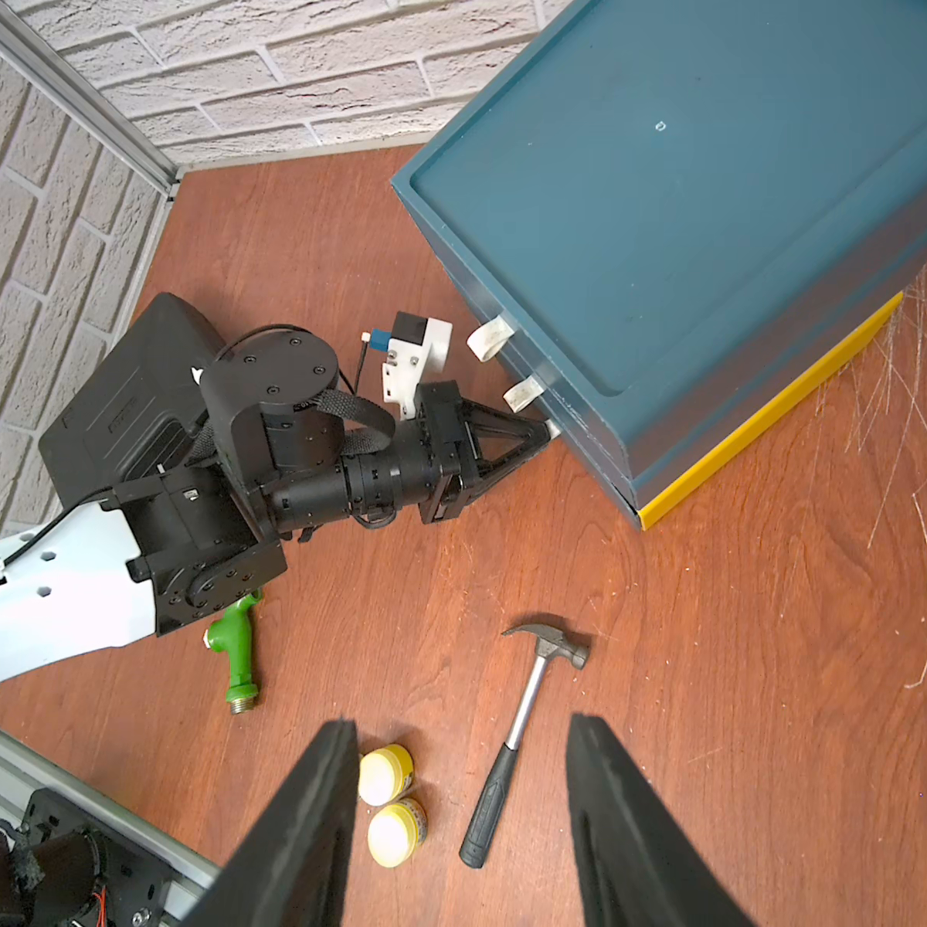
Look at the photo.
[INFO] required lateral move for the hammer at pixel column 555, row 645: right
[INFO] fingertips to the hammer at pixel column 555, row 645 along approach axis: 22.4 centimeters
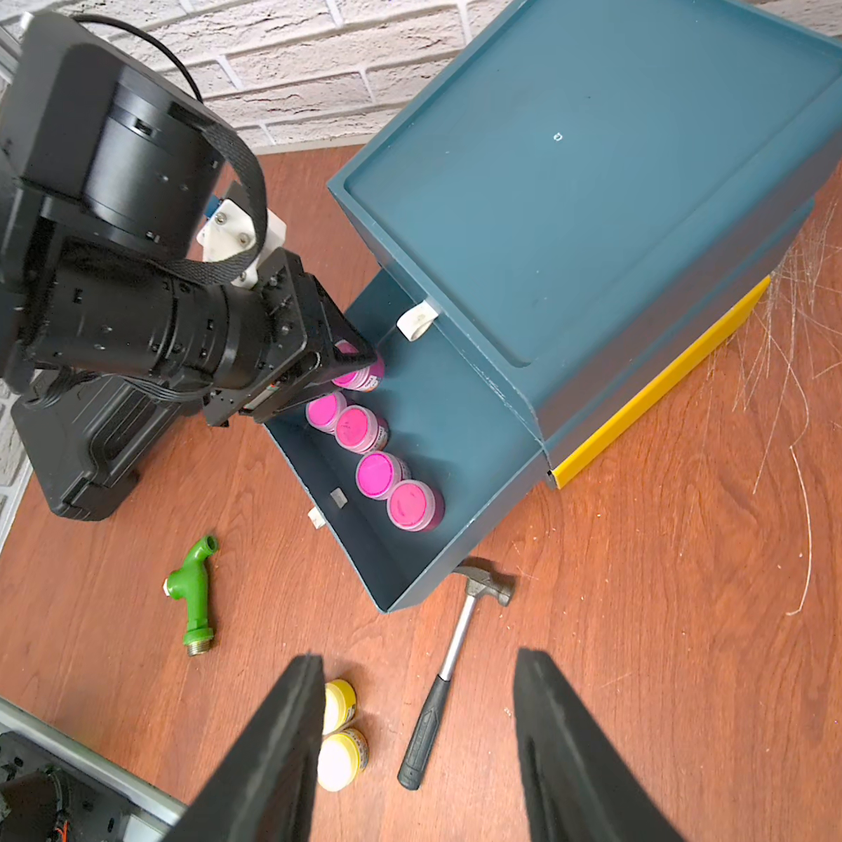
[INFO] required lateral move for the hammer at pixel column 479, row 586: right
[INFO] fingertips to the hammer at pixel column 479, row 586 along approach axis: 22.6 centimeters
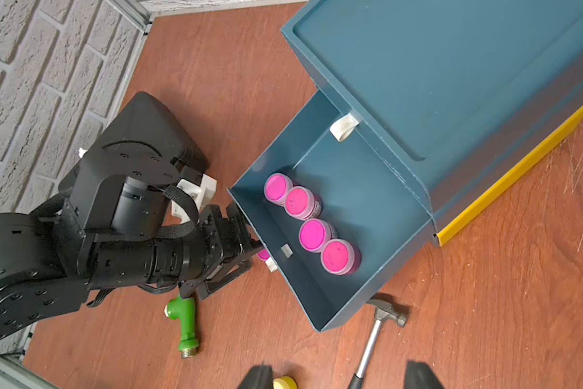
[INFO] required lateral move for the hammer at pixel column 387, row 313: right
[INFO] fingertips to the hammer at pixel column 387, row 313 along approach axis: 22.5 centimeters
